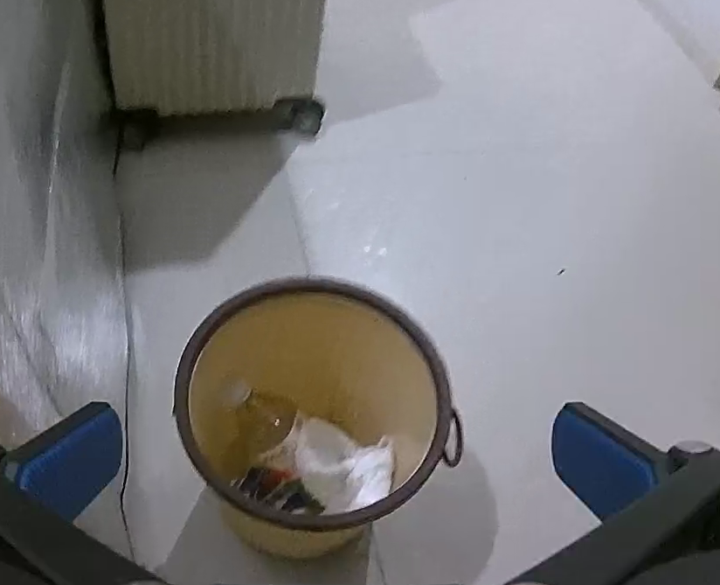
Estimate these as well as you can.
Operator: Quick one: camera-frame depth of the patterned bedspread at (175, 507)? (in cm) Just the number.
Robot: No patterned bedspread visible.
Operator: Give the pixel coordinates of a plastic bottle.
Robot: (265, 411)
